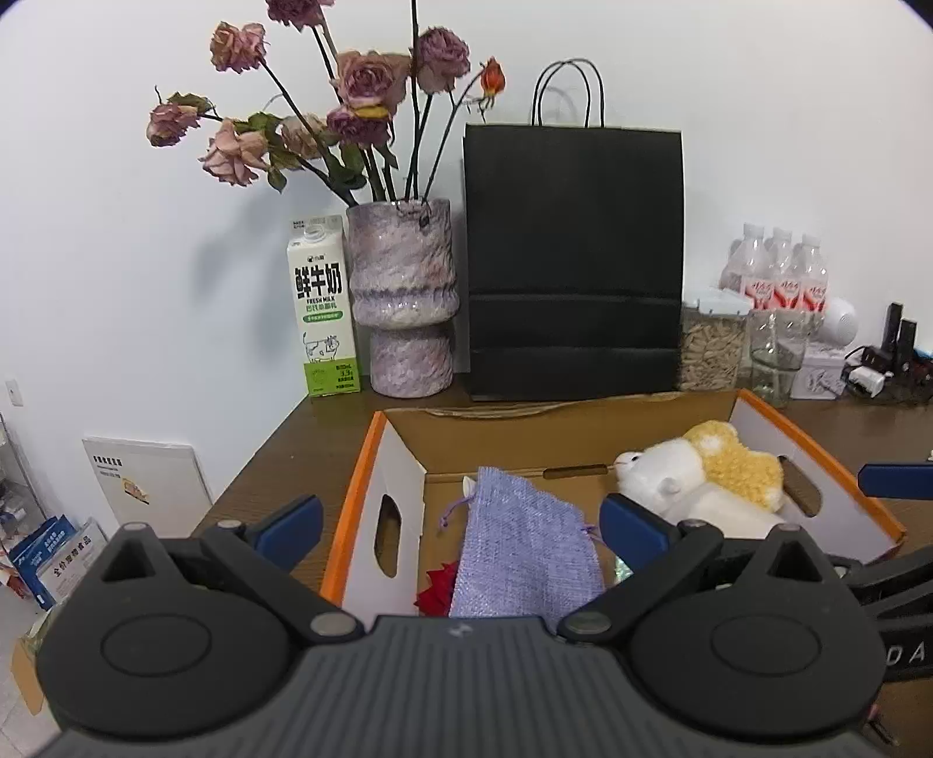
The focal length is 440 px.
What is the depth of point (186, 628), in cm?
4.9
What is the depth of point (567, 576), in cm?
24.3
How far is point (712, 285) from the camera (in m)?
0.560
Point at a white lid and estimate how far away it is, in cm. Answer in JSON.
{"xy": [711, 301], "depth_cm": 45.6}
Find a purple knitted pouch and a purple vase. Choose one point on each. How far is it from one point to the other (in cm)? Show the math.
Purple knitted pouch: at (529, 559), depth ≈ 24.2 cm
Purple vase: at (403, 277), depth ≈ 47.1 cm
Offset across the image ≈ 24.8 cm
Depth offset = 47.1 - 24.2 = 22.9 cm
Distance = √(offset across the image² + depth offset²) = √(24.8² + 22.9²) = 33.8 cm
